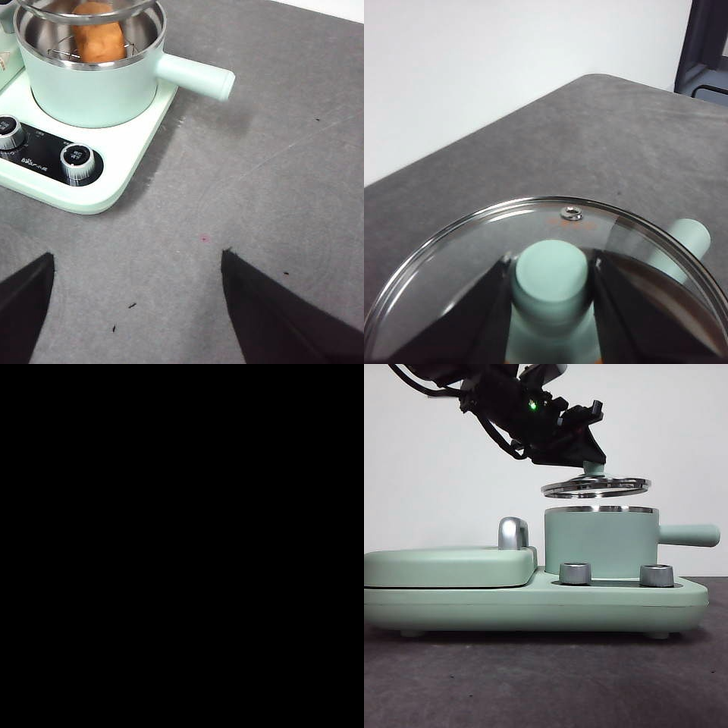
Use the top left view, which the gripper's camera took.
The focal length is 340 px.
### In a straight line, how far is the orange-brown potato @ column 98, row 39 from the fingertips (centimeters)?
29 cm.

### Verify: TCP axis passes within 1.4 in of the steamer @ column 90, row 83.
No.

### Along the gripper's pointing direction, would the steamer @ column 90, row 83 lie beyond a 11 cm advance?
Yes.

